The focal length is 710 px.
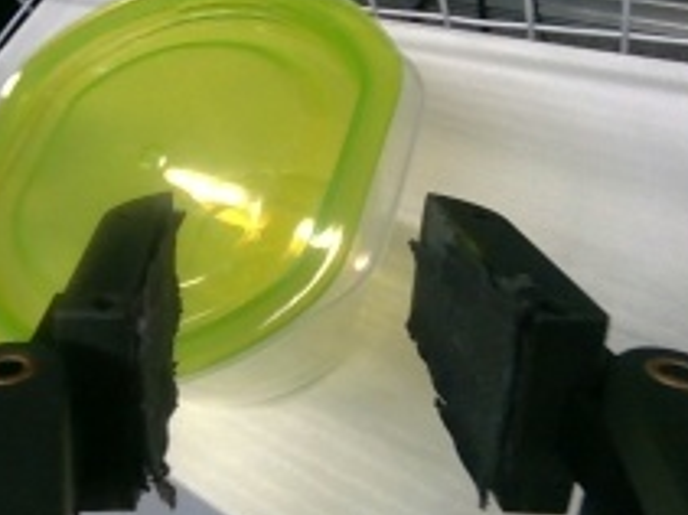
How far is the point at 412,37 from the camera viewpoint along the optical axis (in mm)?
222

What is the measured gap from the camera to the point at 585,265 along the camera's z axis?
17.5 cm

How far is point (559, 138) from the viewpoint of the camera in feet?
0.63

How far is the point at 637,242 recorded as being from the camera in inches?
6.85

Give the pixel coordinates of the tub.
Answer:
(304, 353)

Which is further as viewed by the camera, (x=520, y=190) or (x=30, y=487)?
(x=520, y=190)

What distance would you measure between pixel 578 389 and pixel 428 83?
0.15 meters

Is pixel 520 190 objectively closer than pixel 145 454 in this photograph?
No

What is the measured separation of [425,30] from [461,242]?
0.15 metres

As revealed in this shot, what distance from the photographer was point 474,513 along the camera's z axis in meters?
0.15

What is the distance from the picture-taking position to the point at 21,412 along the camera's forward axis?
60mm

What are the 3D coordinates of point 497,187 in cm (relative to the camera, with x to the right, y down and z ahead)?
(3.8, -1.8, 19.1)

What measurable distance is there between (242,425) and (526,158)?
0.328ft

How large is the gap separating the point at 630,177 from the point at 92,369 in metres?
0.15

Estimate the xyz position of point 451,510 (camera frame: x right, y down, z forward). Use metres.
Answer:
(0.022, 0.052, 0.156)

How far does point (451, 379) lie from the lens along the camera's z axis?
92mm

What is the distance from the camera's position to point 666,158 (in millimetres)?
182

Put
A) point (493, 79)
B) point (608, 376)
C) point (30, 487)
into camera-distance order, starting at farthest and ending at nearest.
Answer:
point (493, 79), point (608, 376), point (30, 487)
